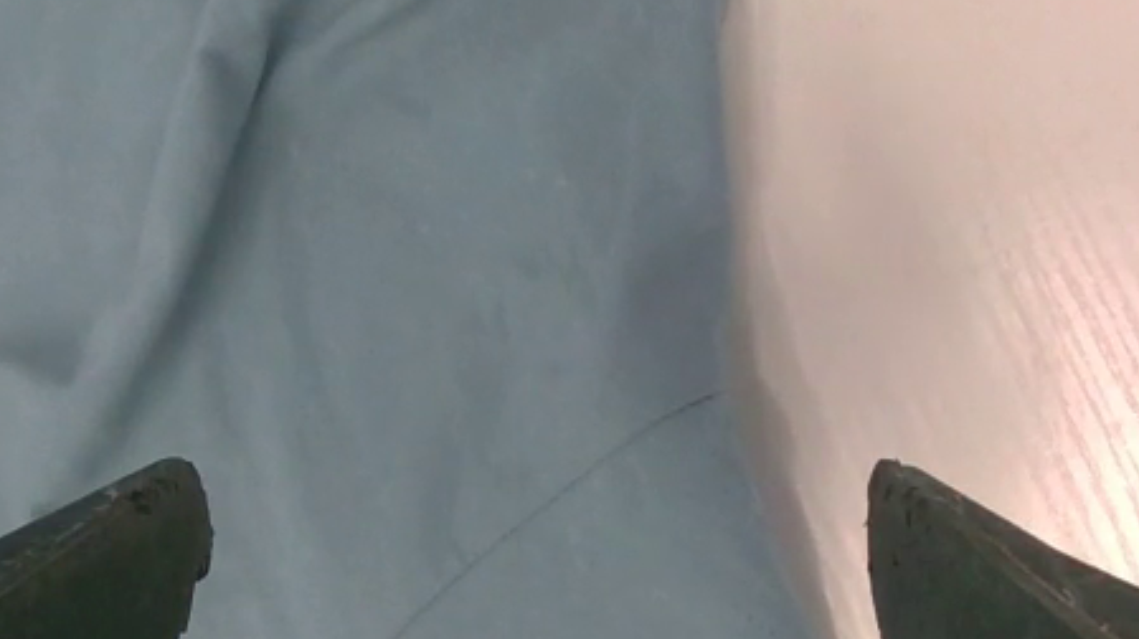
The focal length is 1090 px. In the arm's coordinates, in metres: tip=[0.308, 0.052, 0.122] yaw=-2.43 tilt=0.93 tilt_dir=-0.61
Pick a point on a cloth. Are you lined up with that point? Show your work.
Cloth: at (110, 122)
Going straight down, the gripper lands at: (689, 441)
Error right in the picture ≈ -0.162 m
Error up in the picture ≈ 0.085 m
Picture right, in the arm's axes = (cos(yaw), sin(yaw)) = (cos(-2.43), sin(-2.43)) = (-0.757, -0.653)
Picture up, in the arm's axes = (-sin(yaw), cos(yaw)) = (0.653, -0.757)
Move = error right * picture right + error up * picture up = -0.162 * (-0.757, -0.653) + 0.085 * (0.653, -0.757) = (0.178, 0.041) m
Goal = tip + move = (0.308, 0.052) + (0.178, 0.041) = (0.486, 0.093) m
Length of the move = sqrt(0.178^2 + 0.041^2) = 0.183 m
Lined up (within 0.02 m)? 0.183 >= 0.02, so no
